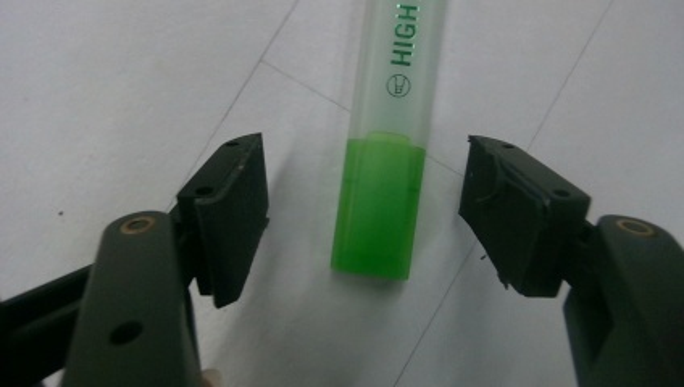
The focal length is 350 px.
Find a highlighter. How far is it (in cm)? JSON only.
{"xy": [392, 129], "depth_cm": 10.3}
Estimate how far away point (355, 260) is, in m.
0.106
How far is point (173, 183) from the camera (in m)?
0.119
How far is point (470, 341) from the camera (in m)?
0.113
